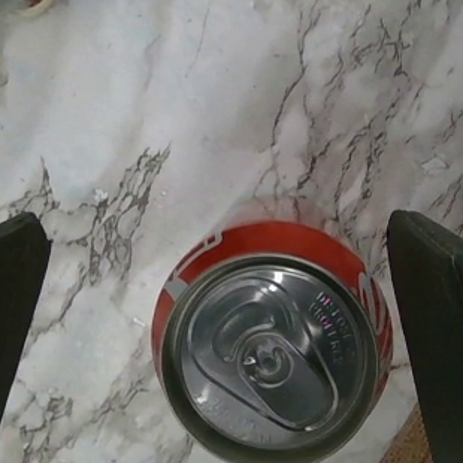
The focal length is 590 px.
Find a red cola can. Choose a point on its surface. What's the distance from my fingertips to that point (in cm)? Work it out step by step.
Where the fingertips would meet: pixel (216, 224), depth ≈ 14.9 cm
Red cola can: pixel (274, 321), depth ≈ 14.3 cm
Forward = object depth - fingertip depth = 14.3 - 14.9 = -0.6 cm
Right of the fingertips ≈ 1.4 cm
Down from the fingertips ≈ 2.3 cm
Distance = √(forward² + right² + down²) = √((-0.6)² + 1.4² + 2.3²) = 2.8 cm
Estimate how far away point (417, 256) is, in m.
0.124
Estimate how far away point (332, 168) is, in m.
0.255
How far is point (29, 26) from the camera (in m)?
0.265
